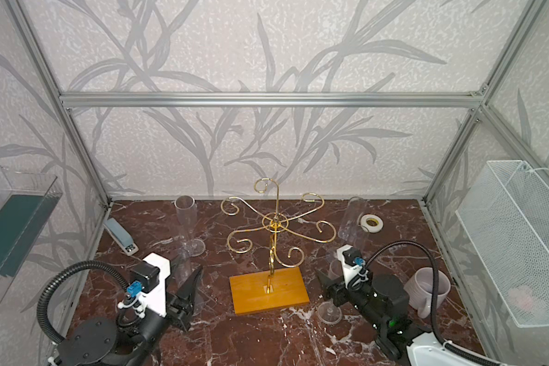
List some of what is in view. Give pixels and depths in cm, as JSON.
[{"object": "clear wine glass", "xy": [349, 232], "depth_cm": 100.1}, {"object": "white tape roll", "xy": [376, 229], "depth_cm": 115.1}, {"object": "yellow wooden rack base", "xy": [251, 293], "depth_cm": 97.7}, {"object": "gold wire wine glass rack", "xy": [238, 243], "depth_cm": 110.8}, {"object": "pink item in basket", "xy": [520, 297], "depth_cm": 75.3}, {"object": "white wire mesh basket", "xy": [548, 266], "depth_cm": 63.7}]
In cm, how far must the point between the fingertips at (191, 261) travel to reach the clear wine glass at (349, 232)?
57.6
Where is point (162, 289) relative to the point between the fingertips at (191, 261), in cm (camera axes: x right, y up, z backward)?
-2.1, -2.7, 10.6
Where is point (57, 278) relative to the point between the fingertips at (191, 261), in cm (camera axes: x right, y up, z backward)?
-10.5, 0.3, 21.4
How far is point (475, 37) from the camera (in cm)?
86.4
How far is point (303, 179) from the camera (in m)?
1.229
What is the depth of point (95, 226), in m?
1.222
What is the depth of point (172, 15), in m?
0.824
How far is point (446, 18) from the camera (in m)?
0.833
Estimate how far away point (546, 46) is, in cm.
78.8
